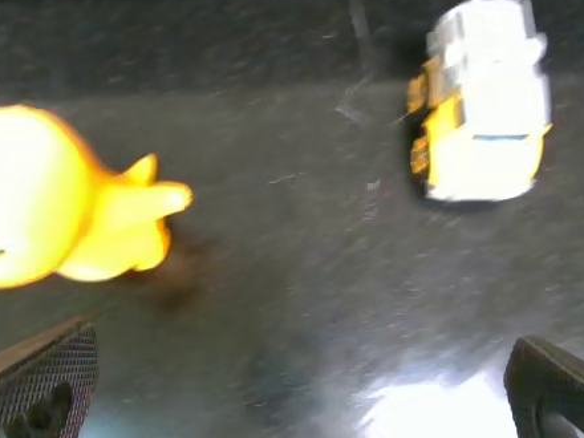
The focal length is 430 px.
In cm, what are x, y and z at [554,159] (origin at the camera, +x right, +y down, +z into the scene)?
(16.4, -3.7, 27.2)

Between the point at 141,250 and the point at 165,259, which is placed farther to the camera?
the point at 165,259

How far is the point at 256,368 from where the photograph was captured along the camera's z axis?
249 mm

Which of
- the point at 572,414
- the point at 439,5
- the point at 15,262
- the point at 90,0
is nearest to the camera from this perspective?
the point at 572,414

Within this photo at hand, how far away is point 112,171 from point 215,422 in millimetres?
175

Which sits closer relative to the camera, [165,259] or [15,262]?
[15,262]

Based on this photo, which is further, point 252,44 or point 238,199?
point 252,44

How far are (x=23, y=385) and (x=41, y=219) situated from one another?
99 millimetres

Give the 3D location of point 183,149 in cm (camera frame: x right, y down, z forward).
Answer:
(-7.4, -4.8, 29.2)

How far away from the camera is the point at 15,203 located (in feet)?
0.493

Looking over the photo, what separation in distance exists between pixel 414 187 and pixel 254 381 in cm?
15.3

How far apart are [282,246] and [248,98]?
0.352 ft

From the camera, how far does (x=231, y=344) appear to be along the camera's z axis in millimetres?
254

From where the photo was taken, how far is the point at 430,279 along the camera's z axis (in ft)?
0.842

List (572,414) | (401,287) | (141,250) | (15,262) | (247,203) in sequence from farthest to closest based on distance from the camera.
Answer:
1. (247,203)
2. (401,287)
3. (141,250)
4. (15,262)
5. (572,414)

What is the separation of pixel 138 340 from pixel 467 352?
0.633 feet

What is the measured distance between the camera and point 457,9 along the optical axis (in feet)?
0.774

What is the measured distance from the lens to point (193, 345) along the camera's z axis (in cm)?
25.5

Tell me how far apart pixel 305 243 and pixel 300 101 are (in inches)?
3.91

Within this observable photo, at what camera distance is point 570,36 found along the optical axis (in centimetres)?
29.4

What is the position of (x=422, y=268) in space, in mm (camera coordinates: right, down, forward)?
(78, 30, 259)

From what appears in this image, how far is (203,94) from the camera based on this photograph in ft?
0.991

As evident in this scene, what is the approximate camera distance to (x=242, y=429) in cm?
24.0
